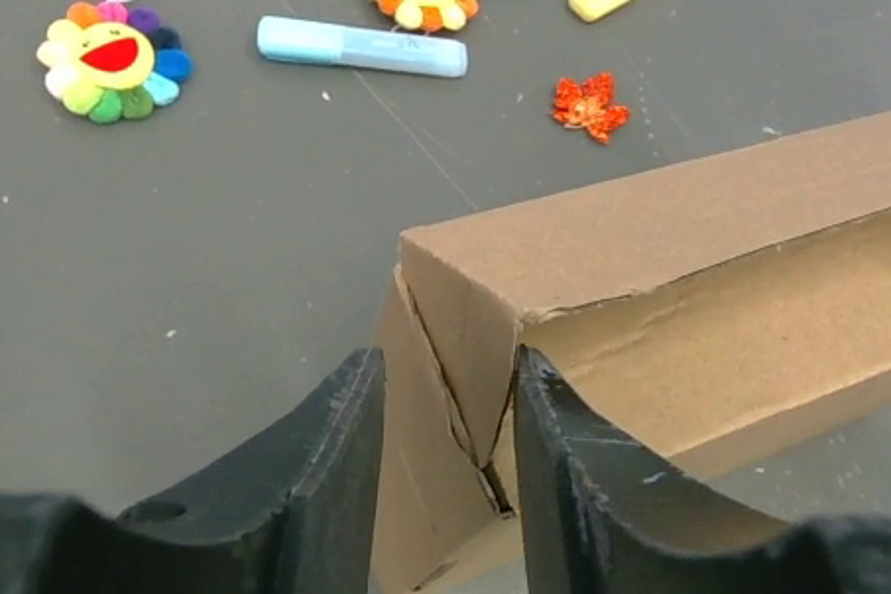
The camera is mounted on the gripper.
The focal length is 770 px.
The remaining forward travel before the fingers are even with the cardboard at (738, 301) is 3.5 centimetres.
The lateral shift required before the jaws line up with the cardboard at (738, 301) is 7.2 centimetres to the right.
